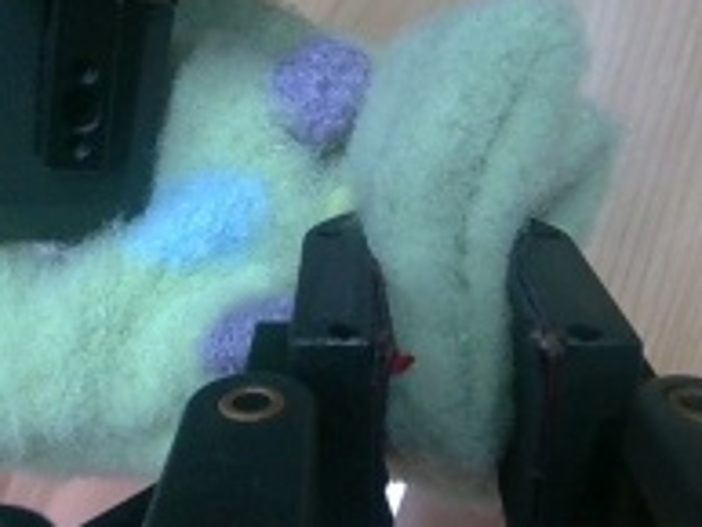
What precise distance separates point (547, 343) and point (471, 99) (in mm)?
29

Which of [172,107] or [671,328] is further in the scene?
[671,328]

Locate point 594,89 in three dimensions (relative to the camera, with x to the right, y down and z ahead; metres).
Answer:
(0.080, -0.057, 0.256)

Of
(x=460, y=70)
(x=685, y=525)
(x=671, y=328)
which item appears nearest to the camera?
(x=685, y=525)

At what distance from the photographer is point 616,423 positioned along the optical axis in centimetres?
7.6

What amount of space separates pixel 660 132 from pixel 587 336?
0.615 ft

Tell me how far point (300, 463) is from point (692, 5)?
240 mm

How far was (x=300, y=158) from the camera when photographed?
0.328ft

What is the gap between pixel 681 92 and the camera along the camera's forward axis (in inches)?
9.58

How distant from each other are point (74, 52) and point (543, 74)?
5.5cm

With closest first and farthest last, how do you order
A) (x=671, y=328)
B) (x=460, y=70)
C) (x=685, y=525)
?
1. (x=685, y=525)
2. (x=460, y=70)
3. (x=671, y=328)

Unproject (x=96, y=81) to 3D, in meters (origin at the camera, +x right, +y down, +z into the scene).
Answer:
(-0.032, -0.023, 0.098)

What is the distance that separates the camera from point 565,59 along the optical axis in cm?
8.8

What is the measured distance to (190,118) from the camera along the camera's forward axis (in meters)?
0.099

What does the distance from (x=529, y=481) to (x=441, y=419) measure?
0.51 inches

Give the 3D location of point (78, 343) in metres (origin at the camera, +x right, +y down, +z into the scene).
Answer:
(-0.034, 0.010, 0.097)

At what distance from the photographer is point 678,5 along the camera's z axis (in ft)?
0.828

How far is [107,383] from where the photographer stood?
9.6cm

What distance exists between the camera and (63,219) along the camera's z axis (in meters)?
0.104

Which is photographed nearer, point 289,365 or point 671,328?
point 289,365

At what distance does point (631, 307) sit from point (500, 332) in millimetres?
155

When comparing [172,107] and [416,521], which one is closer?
[172,107]

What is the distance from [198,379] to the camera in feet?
0.299
